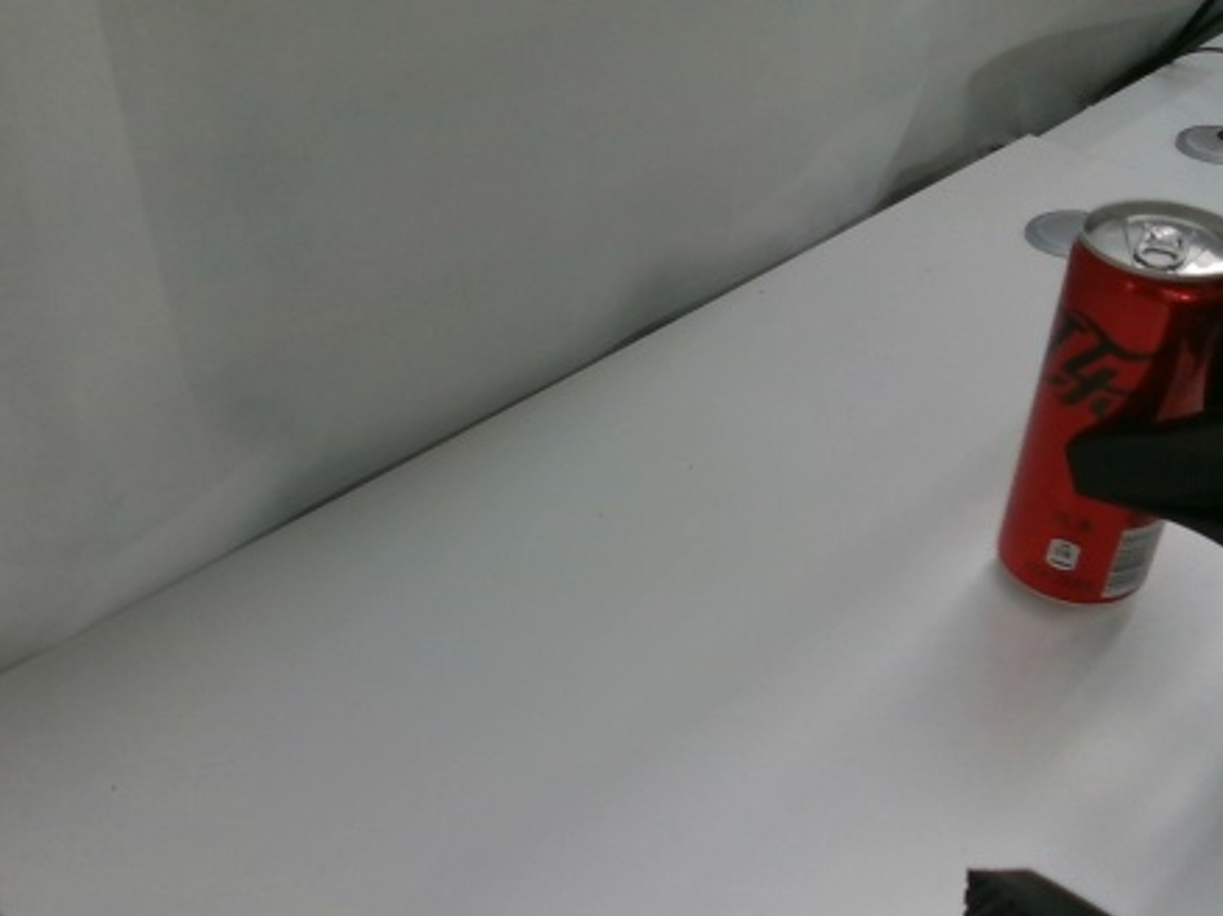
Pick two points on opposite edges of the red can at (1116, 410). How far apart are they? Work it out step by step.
Real span ≈ 14.3 cm
Endpoints: (1063, 599), (1176, 204)
Span in the image = √((1176 − 1063)² + (599 − 204)²) = 411 px
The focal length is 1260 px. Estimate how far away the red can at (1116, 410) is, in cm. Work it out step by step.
Distance = focal length × real span / span in the image = 1260 × 14.3 / 411 = 43.8 cm
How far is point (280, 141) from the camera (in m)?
0.442
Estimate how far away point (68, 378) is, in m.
0.433
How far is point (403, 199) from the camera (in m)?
0.496
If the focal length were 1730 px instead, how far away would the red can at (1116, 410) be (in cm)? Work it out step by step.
Distance = focal length × real span / span in the image = 1730 × 14.3 / 411 = 60.2 cm
